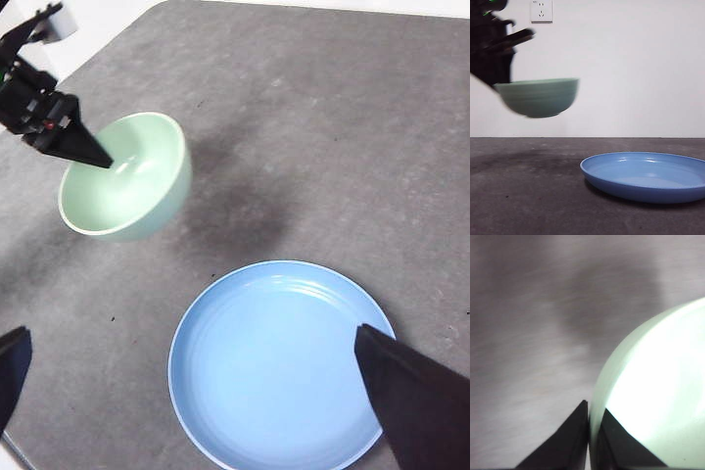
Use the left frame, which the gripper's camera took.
<question>Which is closer to the gripper's fingertips, the plate @ (278, 363) or the bowl @ (128, 178)?</question>
<answer>The answer is the plate.</answer>
